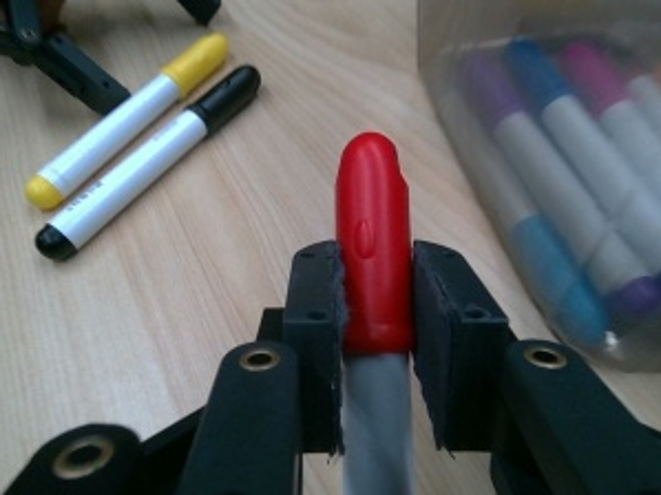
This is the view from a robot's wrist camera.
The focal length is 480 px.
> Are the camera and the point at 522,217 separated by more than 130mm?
Yep
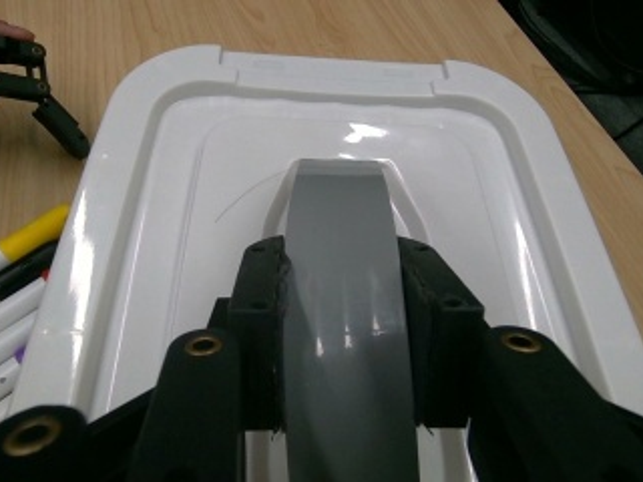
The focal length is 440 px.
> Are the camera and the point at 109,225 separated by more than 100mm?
Yep
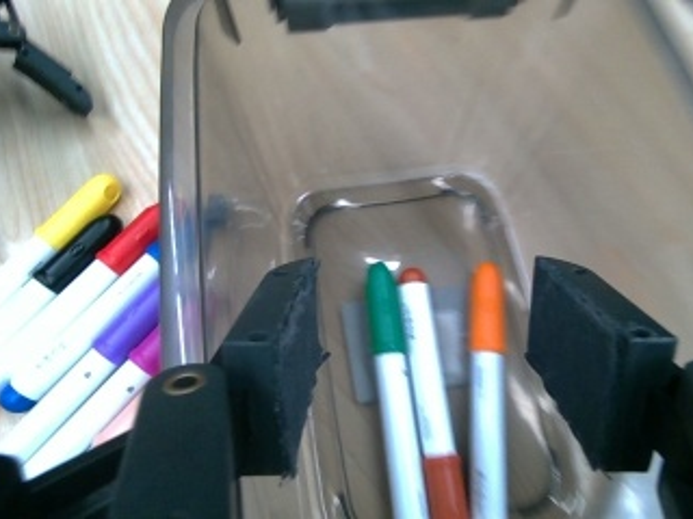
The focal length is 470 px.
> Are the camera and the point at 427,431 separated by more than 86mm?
Yep
